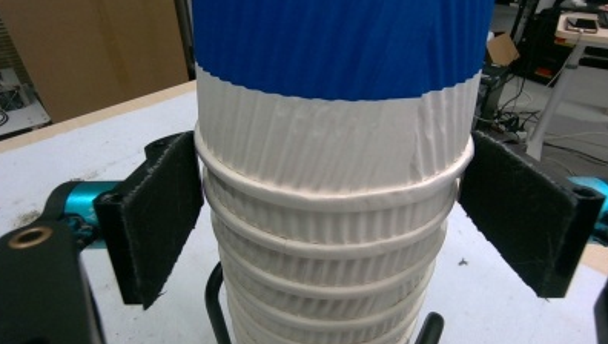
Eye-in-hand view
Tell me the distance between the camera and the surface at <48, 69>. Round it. 1.5 meters
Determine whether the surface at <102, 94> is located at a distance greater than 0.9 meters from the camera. Yes
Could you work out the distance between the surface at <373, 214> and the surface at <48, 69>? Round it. 1.9 meters
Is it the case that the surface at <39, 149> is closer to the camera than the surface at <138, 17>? Yes
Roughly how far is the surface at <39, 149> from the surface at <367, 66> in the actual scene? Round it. 0.5 meters
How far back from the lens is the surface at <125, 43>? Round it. 1.6 meters
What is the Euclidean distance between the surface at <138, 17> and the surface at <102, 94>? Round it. 0.4 meters
